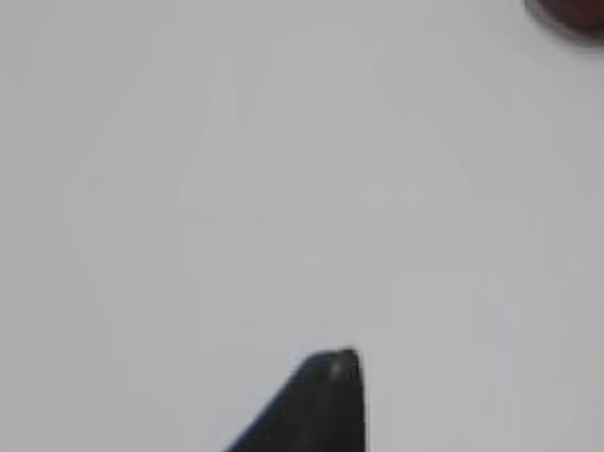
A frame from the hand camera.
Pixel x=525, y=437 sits 360 millimeters from the camera.
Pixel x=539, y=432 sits 360 millimeters from the camera.
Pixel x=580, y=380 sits 368 millimeters from the camera.
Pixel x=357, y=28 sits 481 millimeters from the camera.
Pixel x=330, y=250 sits 415 millimeters from the camera.
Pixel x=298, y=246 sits 419 millimeters from the camera.
